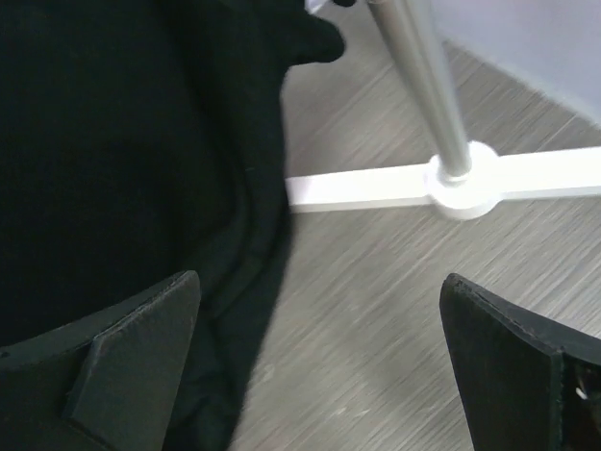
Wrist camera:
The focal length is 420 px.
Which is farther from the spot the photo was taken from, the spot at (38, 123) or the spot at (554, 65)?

spot at (554, 65)

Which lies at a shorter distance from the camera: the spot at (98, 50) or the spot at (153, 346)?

spot at (153, 346)

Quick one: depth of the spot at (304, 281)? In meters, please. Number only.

0.368

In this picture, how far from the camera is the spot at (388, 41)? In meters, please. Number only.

0.180

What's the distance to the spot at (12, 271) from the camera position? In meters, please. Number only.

0.187

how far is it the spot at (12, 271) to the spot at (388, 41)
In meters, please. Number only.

0.192

